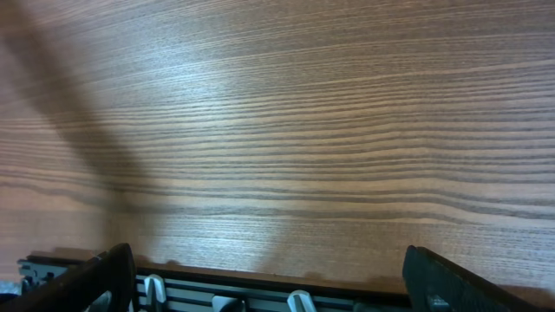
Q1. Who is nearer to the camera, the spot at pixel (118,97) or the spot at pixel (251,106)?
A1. spot at pixel (251,106)

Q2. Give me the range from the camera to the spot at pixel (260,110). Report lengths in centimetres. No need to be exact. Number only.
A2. 32

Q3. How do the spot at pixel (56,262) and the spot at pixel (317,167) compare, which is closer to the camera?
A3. spot at pixel (317,167)

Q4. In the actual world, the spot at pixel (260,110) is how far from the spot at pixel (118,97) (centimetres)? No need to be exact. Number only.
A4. 20

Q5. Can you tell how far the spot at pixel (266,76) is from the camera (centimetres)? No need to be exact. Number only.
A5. 31

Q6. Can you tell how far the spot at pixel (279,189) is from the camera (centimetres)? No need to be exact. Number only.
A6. 32

